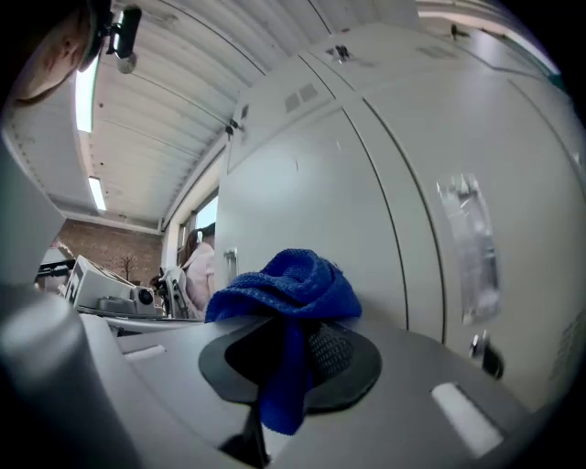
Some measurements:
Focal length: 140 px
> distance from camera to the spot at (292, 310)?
0.074 metres
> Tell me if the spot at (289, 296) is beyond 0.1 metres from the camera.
no
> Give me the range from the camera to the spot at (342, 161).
0.131 metres
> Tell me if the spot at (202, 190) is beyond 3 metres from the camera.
no
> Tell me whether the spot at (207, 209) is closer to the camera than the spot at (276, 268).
no
